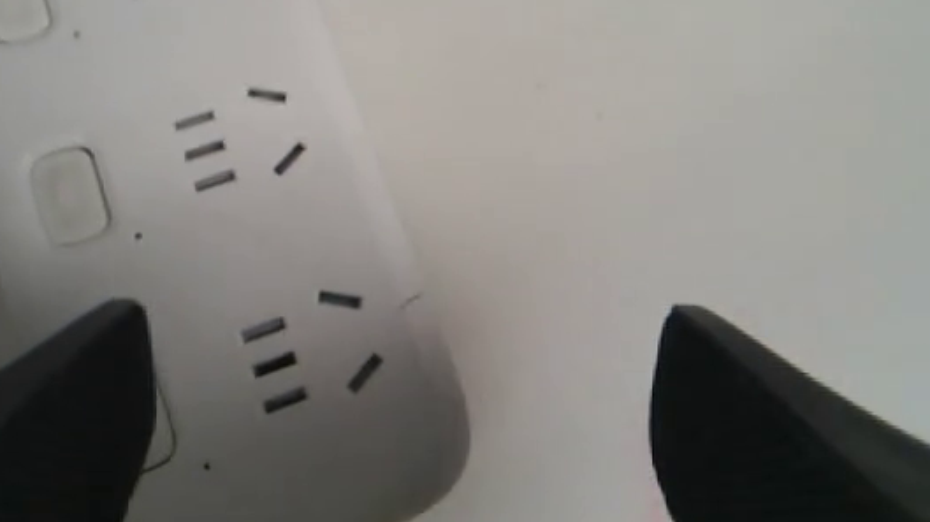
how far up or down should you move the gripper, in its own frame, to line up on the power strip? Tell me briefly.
Go 19 mm up.
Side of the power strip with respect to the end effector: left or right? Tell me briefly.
The power strip? left.
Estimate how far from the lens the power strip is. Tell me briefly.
158 mm from the camera.
